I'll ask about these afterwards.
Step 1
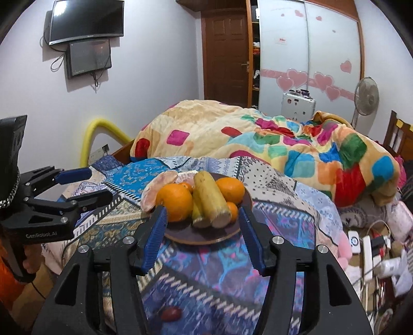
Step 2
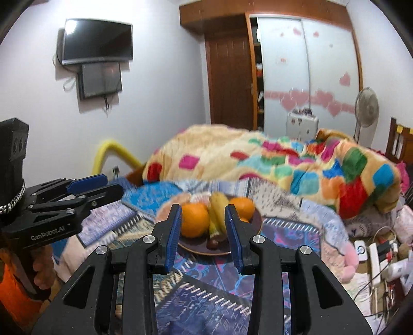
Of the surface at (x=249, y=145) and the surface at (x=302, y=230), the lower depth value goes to the surface at (x=302, y=230).
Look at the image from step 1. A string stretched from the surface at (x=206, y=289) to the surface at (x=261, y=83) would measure 7 feet.
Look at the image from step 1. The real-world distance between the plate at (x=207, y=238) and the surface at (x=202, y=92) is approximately 9 feet.
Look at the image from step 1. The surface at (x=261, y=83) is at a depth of 5 feet.
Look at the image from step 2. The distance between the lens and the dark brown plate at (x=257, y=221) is 1 foot.
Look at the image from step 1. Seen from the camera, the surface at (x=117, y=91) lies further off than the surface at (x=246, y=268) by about 3 feet.
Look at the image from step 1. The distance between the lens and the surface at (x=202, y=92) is 9 feet.
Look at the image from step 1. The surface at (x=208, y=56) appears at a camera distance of 7 feet.
